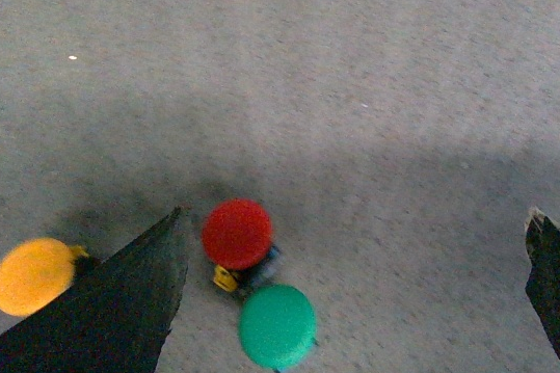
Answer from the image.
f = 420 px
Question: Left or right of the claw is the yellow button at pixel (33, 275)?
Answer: left

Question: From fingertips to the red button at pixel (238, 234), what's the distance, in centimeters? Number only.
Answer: 11.8

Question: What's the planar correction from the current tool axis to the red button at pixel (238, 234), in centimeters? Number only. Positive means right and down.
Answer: -4.9, 7.5

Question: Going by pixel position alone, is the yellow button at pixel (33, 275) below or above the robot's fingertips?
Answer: Below.

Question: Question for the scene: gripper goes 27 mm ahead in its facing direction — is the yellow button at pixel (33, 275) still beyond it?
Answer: Yes.

